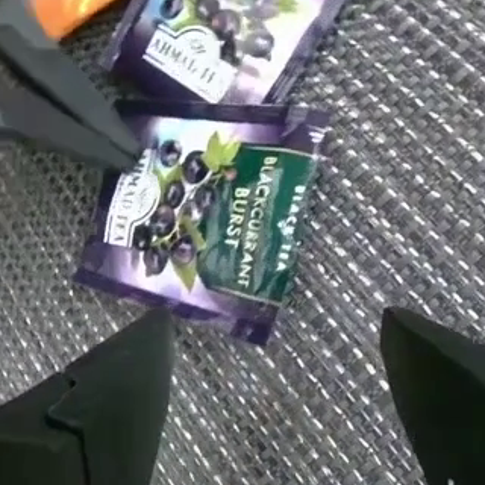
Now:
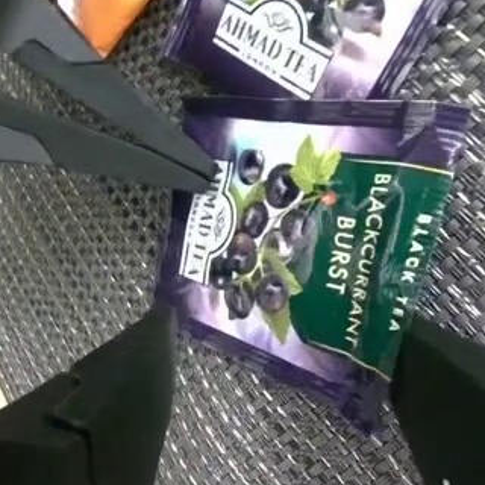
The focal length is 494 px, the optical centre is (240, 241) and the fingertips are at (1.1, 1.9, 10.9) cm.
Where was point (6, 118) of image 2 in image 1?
out of view
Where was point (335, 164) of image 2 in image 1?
[236, 150]
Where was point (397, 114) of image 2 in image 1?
[281, 115]
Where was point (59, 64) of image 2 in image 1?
[27, 48]
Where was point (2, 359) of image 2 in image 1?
out of view
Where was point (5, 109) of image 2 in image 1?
out of view
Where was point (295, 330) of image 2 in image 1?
[200, 278]
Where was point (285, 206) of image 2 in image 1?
[198, 182]
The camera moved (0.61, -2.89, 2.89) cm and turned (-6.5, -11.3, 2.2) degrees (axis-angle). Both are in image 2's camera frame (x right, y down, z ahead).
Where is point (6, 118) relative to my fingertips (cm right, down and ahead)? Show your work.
Match in image 1: out of view, so can't triangulate
Depth by eye ~ 13.0 cm
Right of the camera = (x - centre x) * depth / focal length = (6 - 240) * 13.0 / 494 = -6.2 cm
Down from the camera = (y - centre y) * depth / focal length = (118 - 241) * 13.0 / 494 = -3.2 cm
Offset = (right, down, depth) - fingertips = (-6.2, -3.2, 13.0) - (1.1, 1.9, 10.9) = (-7.3, -5.1, 2.1) cm
Between the fingers? no
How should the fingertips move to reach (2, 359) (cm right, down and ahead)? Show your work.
Match in image 1: out of view, so can't triangulate
Depth by eye ~ 20.3 cm
Right of the camera = (x - centre x) * depth / focal length = (2 - 240) * 20.3 / 494 = -9.8 cm
Down from the camera = (y - centre y) * depth / focal length = (359 - 241) * 20.3 / 494 = 4.8 cm
Offset = (right, down, depth) - fingertips = (-9.8, 4.8, 20.3) - (1.1, 1.9, 10.9) = (-10.9, 2.9, 9.4) cm
Between the fingers? no
